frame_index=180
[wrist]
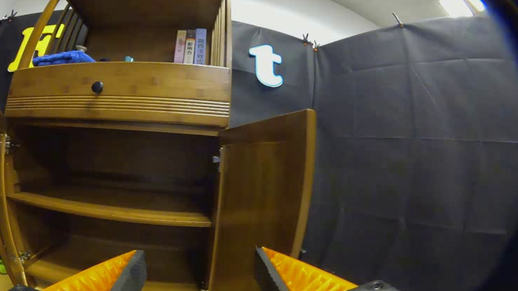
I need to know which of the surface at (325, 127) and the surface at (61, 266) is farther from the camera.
The surface at (325, 127) is further.

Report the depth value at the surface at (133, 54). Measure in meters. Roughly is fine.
It's 0.76 m away.

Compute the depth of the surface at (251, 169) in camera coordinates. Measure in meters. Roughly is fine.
0.35 m or so.

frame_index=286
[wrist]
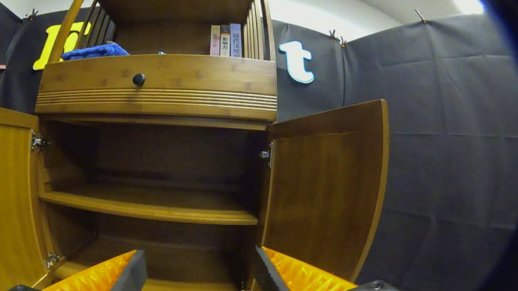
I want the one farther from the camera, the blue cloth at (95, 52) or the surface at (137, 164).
The surface at (137, 164) is further.

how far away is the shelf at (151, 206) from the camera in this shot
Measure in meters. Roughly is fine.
Approximately 0.47 m.

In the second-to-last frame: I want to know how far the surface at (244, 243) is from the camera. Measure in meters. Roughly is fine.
Roughly 0.33 m from the viewpoint.

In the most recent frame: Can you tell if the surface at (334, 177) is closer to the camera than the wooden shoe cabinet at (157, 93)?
yes

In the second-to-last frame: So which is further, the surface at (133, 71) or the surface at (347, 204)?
The surface at (347, 204) is the more distant one.

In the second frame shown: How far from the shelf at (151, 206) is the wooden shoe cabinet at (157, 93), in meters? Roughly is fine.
They're about 0.30 m apart.

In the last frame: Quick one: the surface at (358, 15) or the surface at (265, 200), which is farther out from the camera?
The surface at (358, 15) lies farther out.

